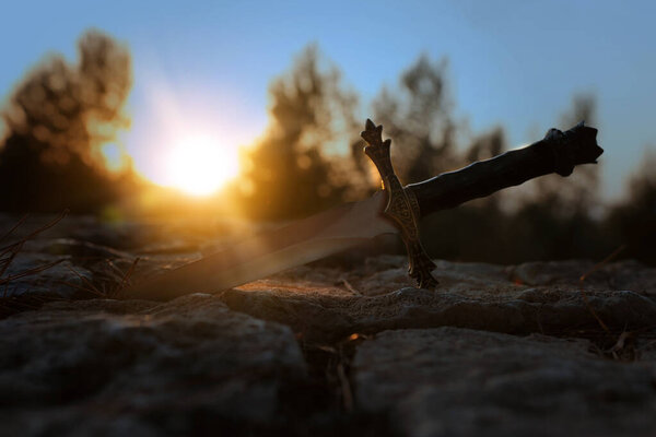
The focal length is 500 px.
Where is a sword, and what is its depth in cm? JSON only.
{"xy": [376, 214], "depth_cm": 33.4}
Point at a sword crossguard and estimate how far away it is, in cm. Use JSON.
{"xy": [400, 207], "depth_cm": 32.9}
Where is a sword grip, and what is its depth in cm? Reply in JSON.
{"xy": [508, 169], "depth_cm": 34.0}
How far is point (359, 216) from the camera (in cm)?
33.1
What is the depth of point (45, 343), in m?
0.198
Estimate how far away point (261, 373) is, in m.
0.186
